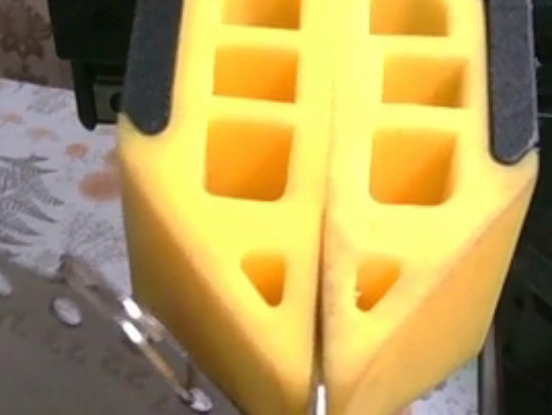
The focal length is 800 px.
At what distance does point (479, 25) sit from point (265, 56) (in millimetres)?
28

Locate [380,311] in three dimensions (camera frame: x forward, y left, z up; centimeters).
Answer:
(8.5, -1.1, -1.1)

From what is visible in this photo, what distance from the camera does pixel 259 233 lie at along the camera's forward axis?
0.09 meters

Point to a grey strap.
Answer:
[31,374]

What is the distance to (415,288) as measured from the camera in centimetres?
8.6

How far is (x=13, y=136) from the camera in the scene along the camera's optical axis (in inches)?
27.95

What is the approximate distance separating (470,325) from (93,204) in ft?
1.87

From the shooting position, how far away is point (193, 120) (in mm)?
95

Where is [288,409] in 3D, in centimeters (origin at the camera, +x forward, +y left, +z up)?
(8.4, -0.1, -2.1)

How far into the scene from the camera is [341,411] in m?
0.09

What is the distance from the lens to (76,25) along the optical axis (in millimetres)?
145

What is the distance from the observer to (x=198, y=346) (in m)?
0.10

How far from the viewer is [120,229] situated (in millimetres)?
624

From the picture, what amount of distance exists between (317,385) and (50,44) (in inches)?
31.60

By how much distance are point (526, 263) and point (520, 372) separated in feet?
0.29

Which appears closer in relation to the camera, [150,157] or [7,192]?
[150,157]
